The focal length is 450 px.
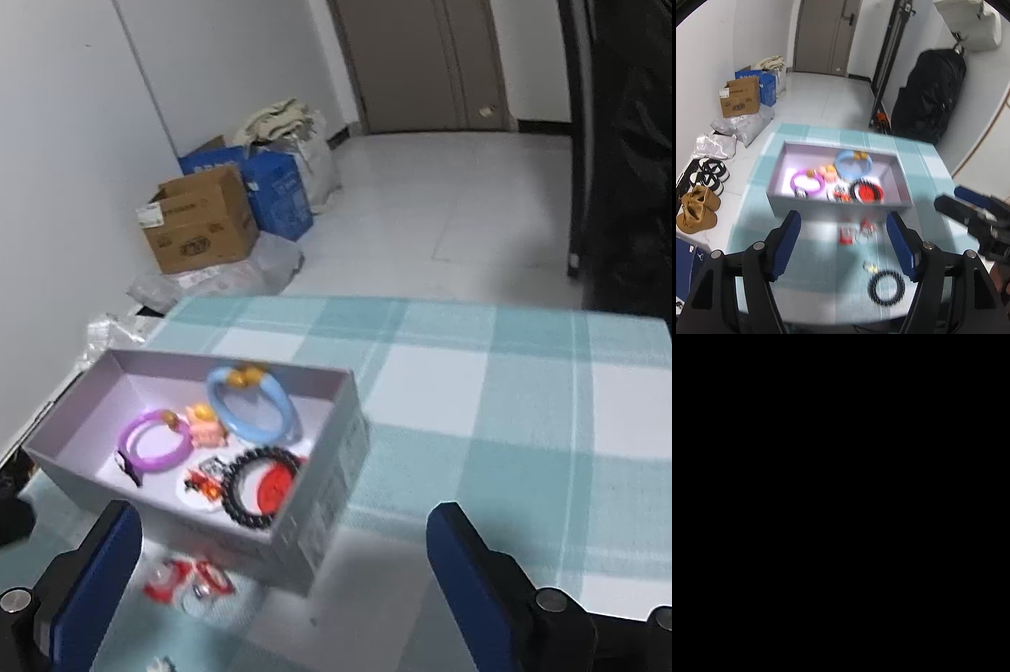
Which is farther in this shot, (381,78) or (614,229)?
(381,78)

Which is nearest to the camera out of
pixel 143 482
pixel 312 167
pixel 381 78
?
pixel 143 482

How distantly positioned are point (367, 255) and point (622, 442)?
1.135 meters

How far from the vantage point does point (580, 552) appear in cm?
17.4

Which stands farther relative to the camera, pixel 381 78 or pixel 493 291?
pixel 381 78

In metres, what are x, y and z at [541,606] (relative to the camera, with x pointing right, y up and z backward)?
(0.041, -0.050, -0.069)

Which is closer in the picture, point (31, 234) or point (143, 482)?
point (143, 482)

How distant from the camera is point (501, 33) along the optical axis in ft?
5.816

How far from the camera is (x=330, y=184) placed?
1.644 metres

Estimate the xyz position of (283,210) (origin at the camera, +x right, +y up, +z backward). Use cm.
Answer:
(-15.8, 39.3, -136.7)

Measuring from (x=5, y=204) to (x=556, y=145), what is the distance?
2206 mm

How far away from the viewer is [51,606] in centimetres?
5.6

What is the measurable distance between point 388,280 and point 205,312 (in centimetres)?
82.2

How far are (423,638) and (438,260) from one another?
3.740ft

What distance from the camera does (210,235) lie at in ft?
3.669

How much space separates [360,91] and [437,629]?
2.617 m

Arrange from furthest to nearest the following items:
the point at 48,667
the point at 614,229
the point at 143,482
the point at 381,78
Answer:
the point at 381,78 > the point at 614,229 > the point at 143,482 > the point at 48,667

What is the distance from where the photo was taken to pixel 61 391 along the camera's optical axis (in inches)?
38.09

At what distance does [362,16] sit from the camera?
1.972 m

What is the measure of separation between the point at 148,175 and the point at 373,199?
822mm

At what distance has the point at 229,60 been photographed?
145.7 cm

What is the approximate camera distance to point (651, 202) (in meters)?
0.337

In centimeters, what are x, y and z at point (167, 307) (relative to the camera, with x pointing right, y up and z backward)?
(-45.0, 8.2, -114.9)
